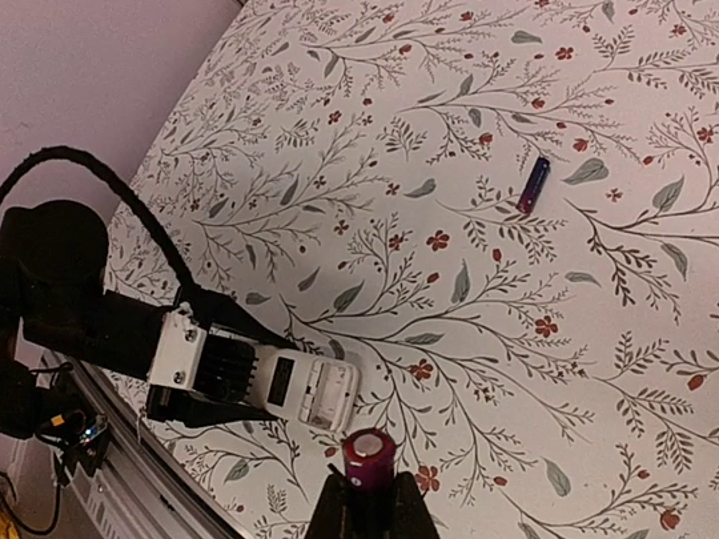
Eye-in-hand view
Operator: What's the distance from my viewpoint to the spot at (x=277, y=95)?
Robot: 527 millimetres
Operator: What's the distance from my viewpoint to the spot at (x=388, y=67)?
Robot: 438 millimetres
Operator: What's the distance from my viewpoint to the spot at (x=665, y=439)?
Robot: 204 millimetres
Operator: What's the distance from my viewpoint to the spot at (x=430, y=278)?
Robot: 326 millimetres
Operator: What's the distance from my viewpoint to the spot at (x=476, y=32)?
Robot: 393 millimetres
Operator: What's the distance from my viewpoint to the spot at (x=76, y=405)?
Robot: 491 millimetres
